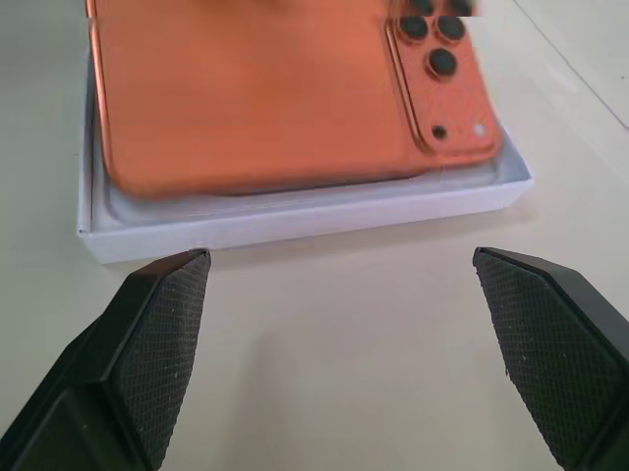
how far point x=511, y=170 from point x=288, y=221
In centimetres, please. About 12.0 centimeters
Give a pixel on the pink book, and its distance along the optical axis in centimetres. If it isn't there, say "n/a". n/a
